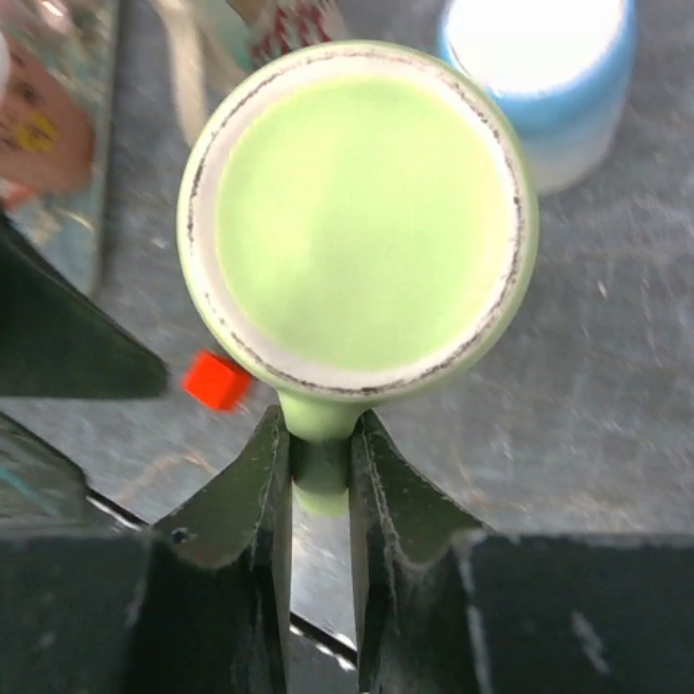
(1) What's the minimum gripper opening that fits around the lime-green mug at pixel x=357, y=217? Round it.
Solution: 6 cm
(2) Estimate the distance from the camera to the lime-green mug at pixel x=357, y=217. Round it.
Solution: 10 cm
